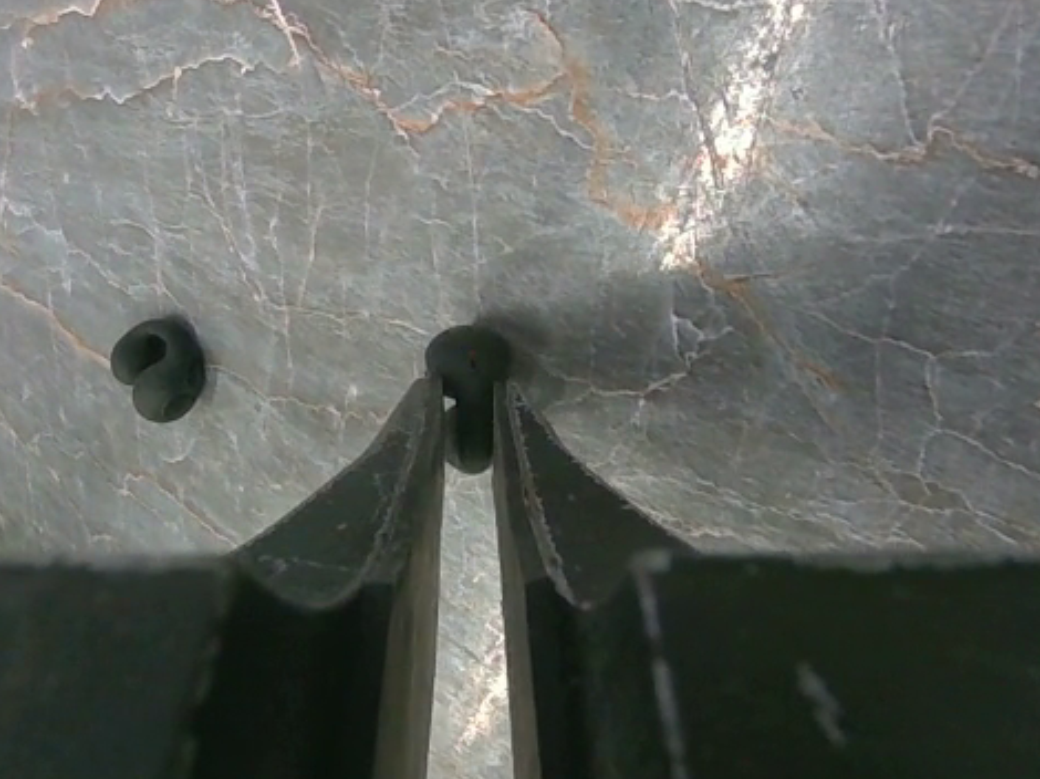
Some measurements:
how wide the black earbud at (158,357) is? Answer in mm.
The black earbud at (158,357): about 19 mm.
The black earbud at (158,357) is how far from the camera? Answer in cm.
The camera is 21.9 cm from the black earbud at (158,357).
